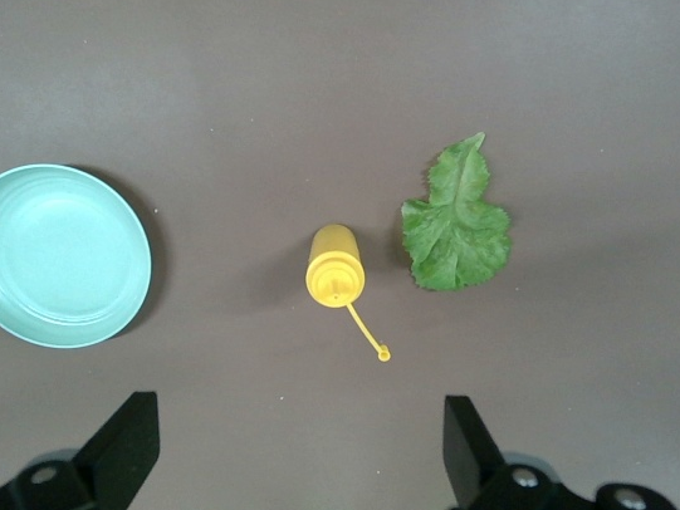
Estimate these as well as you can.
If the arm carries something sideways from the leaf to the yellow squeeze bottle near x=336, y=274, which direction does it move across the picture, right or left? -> Left
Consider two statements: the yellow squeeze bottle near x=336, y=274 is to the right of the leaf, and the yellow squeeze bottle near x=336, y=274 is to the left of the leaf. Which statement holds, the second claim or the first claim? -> The second claim
